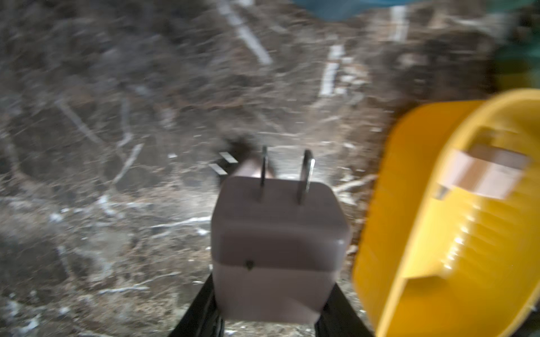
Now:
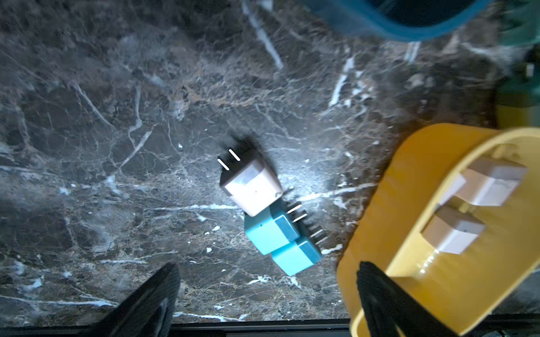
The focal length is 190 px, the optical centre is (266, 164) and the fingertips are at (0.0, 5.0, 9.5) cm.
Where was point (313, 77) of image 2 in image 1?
[301, 68]
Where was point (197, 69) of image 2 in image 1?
[182, 74]
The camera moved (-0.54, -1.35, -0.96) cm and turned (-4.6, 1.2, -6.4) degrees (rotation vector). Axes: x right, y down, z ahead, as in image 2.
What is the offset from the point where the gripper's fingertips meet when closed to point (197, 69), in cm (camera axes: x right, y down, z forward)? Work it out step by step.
In image 1: (182, 74)
Lens distortion: small
With the camera's turn undone = (182, 74) rotated by (4.6, -1.2, 6.4) degrees = (185, 44)
Disparity in y = 44 − 69 = -25 px
Pixels from centre = 44 − 164 = -120 px
Depth = (focal length × move down − pixels from centre × move ahead) / disparity = (190 × (-1.35) − (-120) × (-0.96)) / (-25) = (-256.5 − 115.2) / (-25) = -371.7 / (-25) = 14.9 cm
Right of the camera ≈ -5.4 cm
Down from the camera ≈ -7.0 cm
From the fingertips = (right, down, depth) − fingertips = (-5.4, -7.0, 14.9) − (0.0, 5.0, 9.5) = (-5.4, -12.0, 5.4) cm
Is that point where the fingertips would close? no
